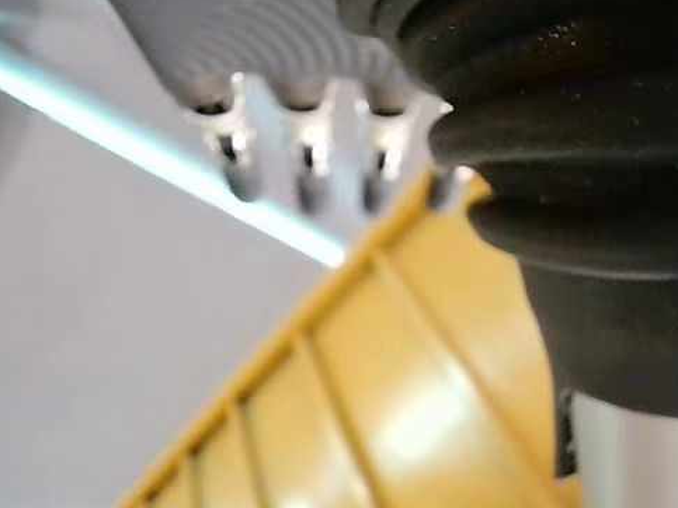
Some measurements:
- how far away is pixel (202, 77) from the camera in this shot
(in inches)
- The camera is 3.8 inches from pixel (202, 77).
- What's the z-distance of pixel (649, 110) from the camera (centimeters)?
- Approximately 4.7 centimeters.
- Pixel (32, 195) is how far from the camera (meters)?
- Roughly 0.696 meters from the viewpoint.
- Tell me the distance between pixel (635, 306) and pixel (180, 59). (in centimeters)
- Straight line: 9.6 centimeters.
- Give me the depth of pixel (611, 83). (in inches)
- It's 2.0 inches away.
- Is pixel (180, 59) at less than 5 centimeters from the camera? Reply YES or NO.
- NO.
